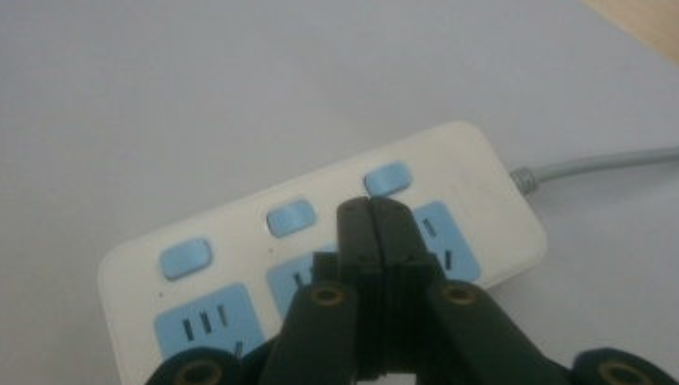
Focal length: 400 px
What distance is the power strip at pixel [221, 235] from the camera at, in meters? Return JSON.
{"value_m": 0.155}
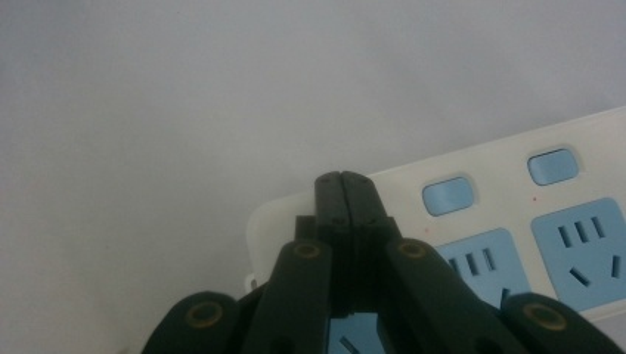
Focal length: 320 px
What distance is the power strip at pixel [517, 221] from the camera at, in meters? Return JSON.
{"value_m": 0.116}
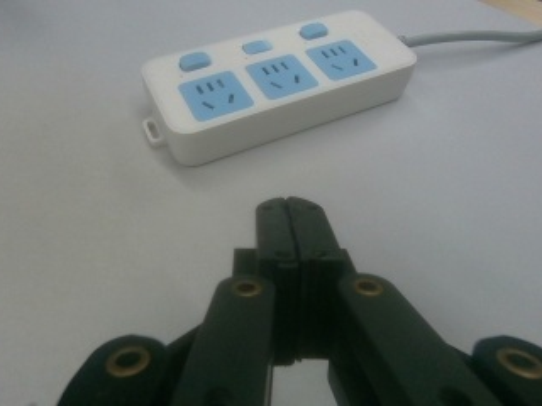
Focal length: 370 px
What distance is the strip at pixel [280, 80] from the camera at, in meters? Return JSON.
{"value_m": 0.218}
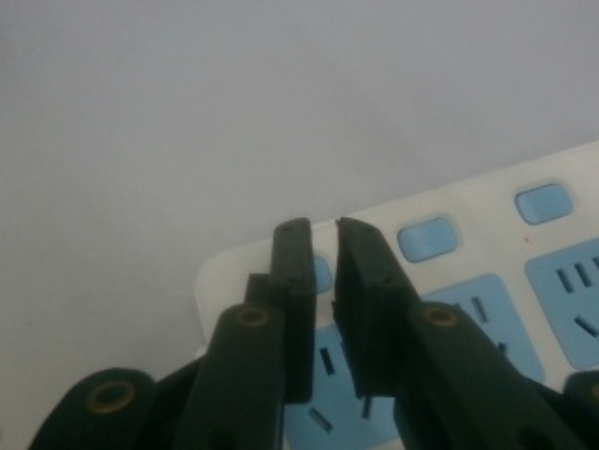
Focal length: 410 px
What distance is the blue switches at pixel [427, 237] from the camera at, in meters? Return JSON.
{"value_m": 0.131}
